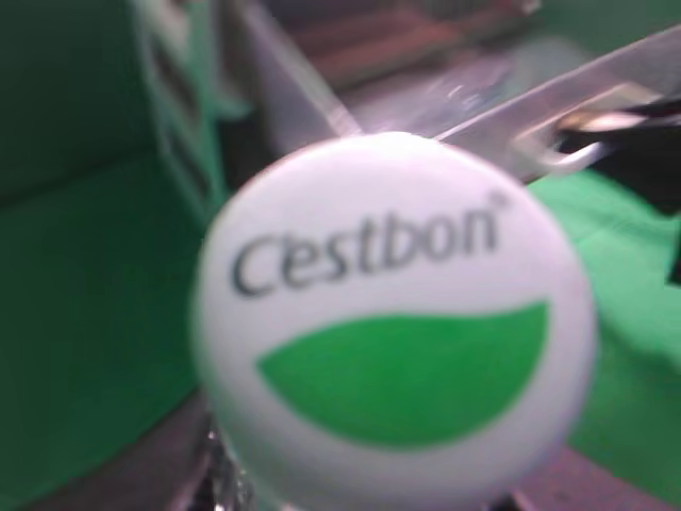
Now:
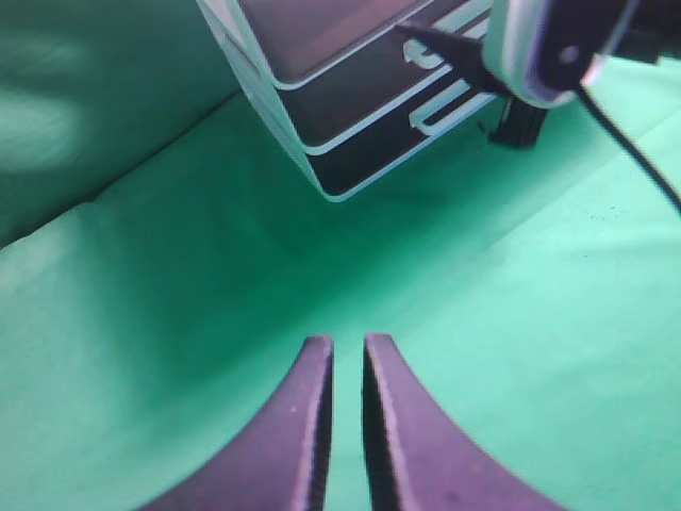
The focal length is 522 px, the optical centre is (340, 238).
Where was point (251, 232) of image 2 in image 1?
[137, 297]
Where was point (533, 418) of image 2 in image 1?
out of view
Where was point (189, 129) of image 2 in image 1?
[85, 178]
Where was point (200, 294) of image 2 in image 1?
[52, 364]
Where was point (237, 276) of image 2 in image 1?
[108, 346]
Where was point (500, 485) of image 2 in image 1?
on the gripper
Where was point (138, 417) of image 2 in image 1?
out of view
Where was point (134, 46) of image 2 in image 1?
[44, 66]
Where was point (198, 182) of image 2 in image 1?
[81, 234]
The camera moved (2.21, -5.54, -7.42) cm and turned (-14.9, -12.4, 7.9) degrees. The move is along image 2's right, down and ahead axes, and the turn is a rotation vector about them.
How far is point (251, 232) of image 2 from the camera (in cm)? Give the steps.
Same point in image 1: (137, 297)
Lens distortion: small
Without the rotation = (137, 297) rotated by (14.9, 12.4, -7.9) degrees = (259, 179)
Parallax in y = 179 - 232 = -53 px
Pixels from centre = 179 - 238 = -59 px
Depth = (focal length * move down - pixels from centre * move ahead) / parallax = (522 * (-5.54) - (-59) * (-7.42)) / (-53) = (-2891.88 - 437.78) / (-53) = -3329.66 / (-53) = 62.8 cm
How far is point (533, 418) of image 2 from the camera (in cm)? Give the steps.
Same point in image 1: out of view, so can't triangulate
Depth by eye: about 46.4 cm
